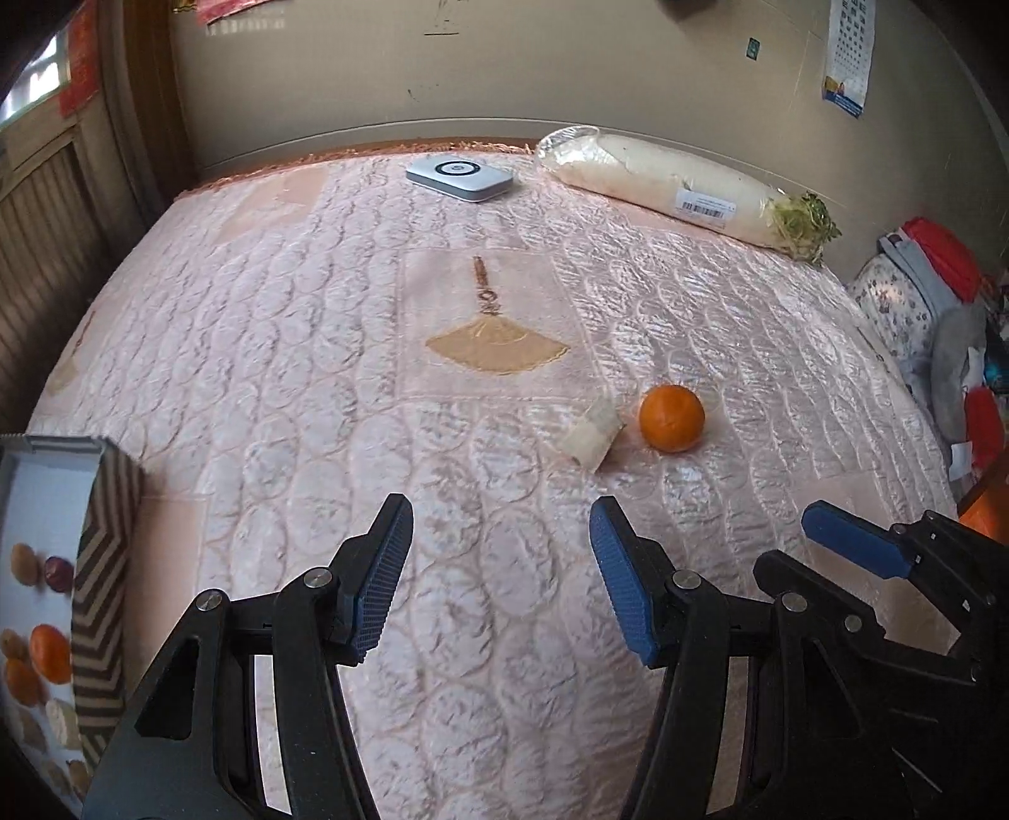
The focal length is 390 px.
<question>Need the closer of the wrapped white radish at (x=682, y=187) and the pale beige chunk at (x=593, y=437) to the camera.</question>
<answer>The pale beige chunk</answer>
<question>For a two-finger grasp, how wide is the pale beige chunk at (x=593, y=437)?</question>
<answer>Approx. 1.7 cm</answer>
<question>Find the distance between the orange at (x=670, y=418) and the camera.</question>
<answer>Approx. 16.3 cm</answer>
